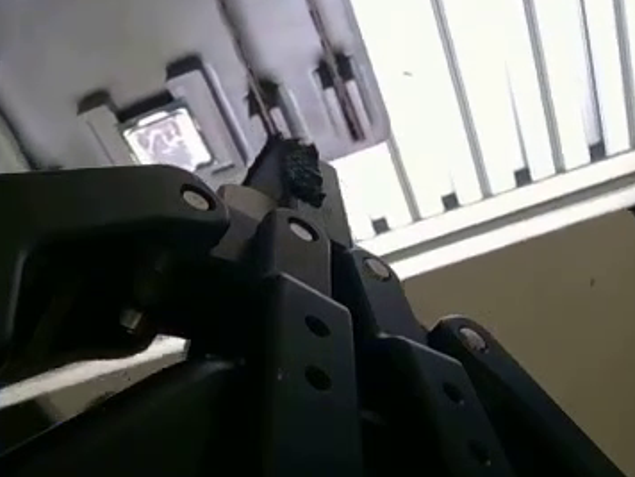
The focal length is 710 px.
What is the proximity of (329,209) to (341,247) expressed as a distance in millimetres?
14

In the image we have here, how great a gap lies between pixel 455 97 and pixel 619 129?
0.09 meters

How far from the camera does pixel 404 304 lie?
0.12 meters

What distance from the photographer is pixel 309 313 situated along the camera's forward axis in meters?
0.09

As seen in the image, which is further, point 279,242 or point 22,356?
point 279,242

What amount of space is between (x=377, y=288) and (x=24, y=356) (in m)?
0.06

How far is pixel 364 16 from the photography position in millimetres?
323

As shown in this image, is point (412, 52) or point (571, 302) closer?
point (412, 52)

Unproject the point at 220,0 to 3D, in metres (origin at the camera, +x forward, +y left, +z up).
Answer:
(0.305, 0.043, 0.105)

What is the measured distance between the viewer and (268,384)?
78 millimetres

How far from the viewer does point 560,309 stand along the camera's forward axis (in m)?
1.57

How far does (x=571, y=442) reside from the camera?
0.10 meters

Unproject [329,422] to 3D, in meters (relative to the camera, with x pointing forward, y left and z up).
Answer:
(0.077, -0.001, -0.020)

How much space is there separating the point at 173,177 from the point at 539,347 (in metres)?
1.63

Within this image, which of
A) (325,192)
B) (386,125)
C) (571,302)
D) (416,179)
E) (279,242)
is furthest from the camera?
(571,302)

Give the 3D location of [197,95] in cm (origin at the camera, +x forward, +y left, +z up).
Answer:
(32.3, 5.6, 6.6)

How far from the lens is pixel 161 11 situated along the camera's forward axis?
305 millimetres

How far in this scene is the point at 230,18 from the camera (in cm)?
31.0

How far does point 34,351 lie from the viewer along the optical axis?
3.49 inches

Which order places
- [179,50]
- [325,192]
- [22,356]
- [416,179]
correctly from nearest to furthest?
[22,356] → [325,192] → [179,50] → [416,179]

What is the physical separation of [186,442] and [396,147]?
1.000 feet

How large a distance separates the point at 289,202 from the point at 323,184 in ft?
0.05
